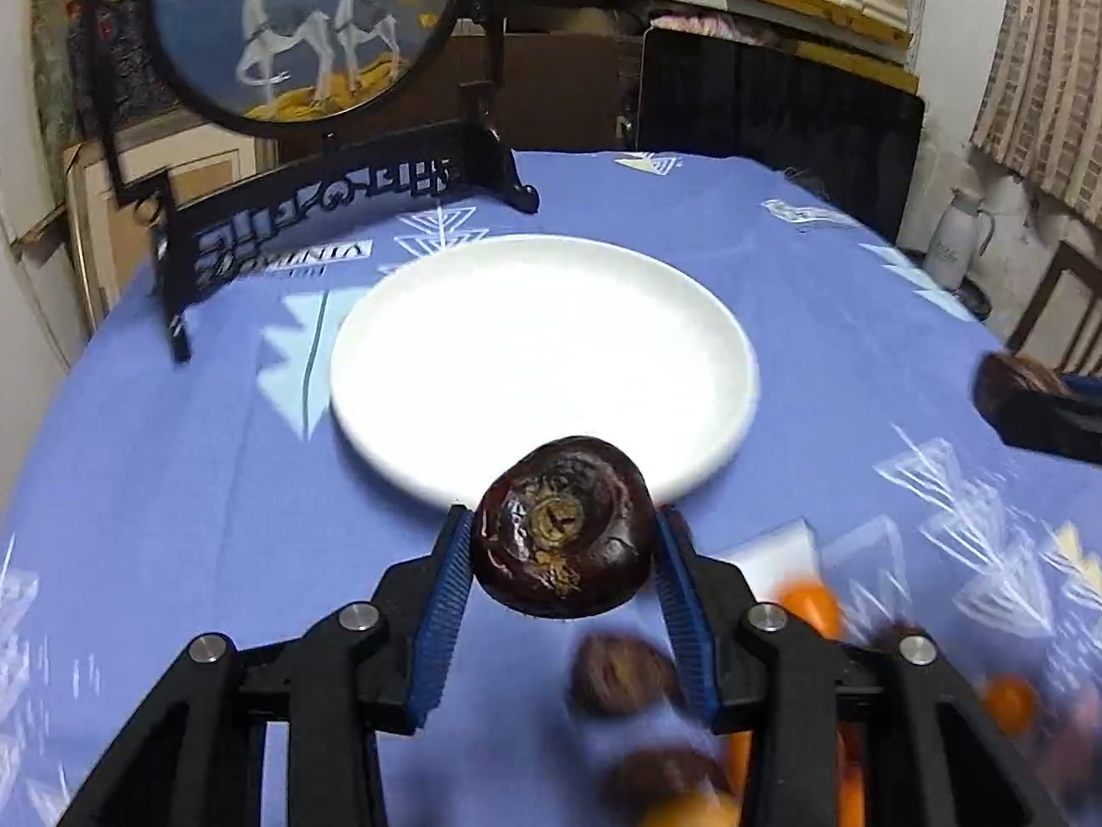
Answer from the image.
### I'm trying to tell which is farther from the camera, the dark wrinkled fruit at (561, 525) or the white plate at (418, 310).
the white plate

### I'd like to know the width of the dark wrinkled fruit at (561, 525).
1.6 in

